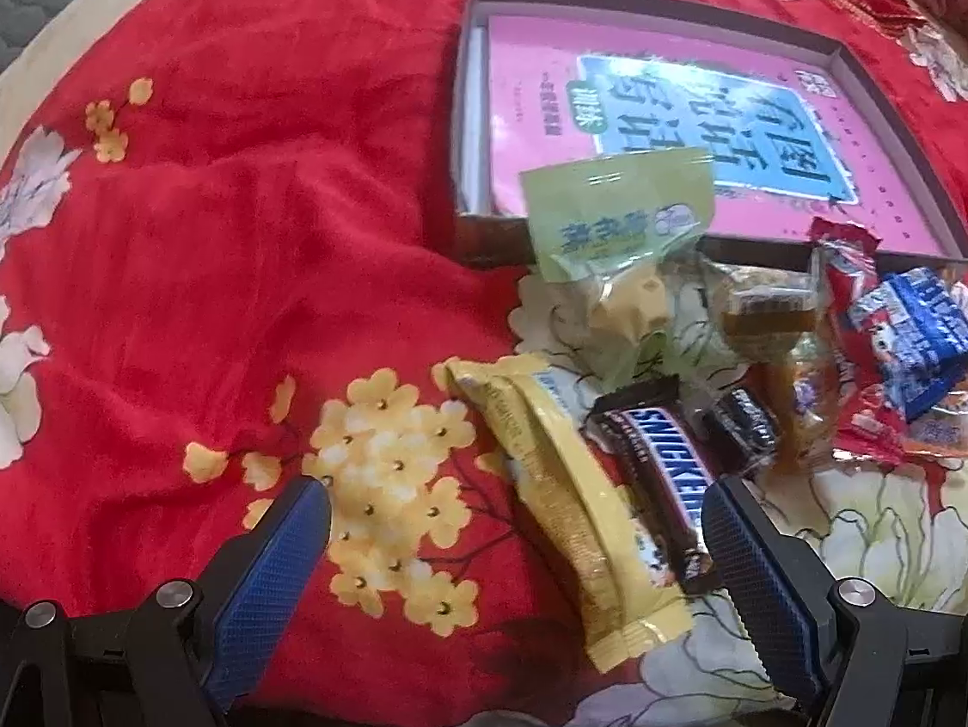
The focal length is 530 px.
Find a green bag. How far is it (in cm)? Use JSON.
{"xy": [614, 224], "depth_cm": 18.9}
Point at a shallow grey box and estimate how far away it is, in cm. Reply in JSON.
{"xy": [915, 155], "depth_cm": 27.4}
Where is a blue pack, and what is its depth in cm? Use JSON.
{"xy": [919, 340], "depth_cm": 18.6}
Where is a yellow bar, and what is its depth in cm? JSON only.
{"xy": [584, 508], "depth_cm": 15.2}
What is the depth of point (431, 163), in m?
0.252
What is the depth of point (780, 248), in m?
0.211
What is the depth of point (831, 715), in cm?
4.5
